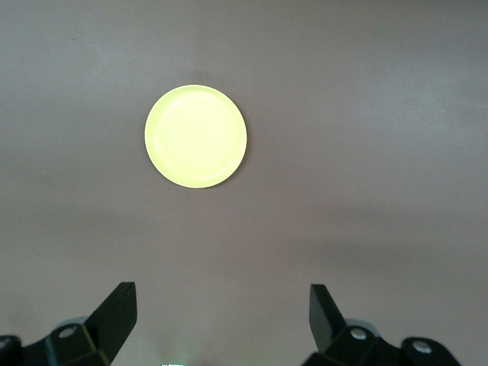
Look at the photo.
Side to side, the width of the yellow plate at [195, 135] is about 18.4 cm.
